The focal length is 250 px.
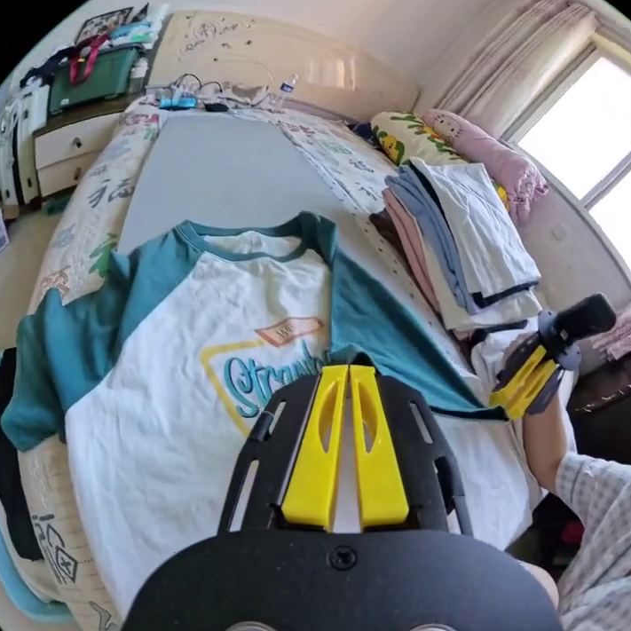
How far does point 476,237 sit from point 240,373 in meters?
0.447

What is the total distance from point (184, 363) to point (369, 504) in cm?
21.2

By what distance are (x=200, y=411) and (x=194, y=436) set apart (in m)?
0.022

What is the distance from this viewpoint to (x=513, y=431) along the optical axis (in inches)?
11.49

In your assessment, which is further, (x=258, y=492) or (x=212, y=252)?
(x=212, y=252)

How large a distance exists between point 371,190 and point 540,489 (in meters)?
0.846

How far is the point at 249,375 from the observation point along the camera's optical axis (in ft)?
0.743

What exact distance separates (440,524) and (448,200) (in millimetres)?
505

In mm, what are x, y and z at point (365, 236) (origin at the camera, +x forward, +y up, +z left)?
(483, 159, -95)

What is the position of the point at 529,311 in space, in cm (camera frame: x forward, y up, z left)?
(41.3, 3.1, -45.6)

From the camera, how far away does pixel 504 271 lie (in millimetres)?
383

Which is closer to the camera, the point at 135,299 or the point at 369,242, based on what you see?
the point at 135,299

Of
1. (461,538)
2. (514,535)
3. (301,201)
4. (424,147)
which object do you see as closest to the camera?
(461,538)

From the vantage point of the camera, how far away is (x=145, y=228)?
307mm

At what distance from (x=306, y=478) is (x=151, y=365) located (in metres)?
0.203

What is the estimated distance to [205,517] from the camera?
0.138 m

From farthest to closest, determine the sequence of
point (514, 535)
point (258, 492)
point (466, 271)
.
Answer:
point (466, 271), point (514, 535), point (258, 492)

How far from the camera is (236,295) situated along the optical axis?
0.921 ft

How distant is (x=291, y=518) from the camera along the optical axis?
2.05 inches

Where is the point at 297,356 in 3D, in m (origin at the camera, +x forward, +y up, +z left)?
(0.257, -0.042, 0.019)

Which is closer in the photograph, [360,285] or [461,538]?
[461,538]

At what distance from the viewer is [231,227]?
358 millimetres

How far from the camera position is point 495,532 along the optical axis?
0.582 feet
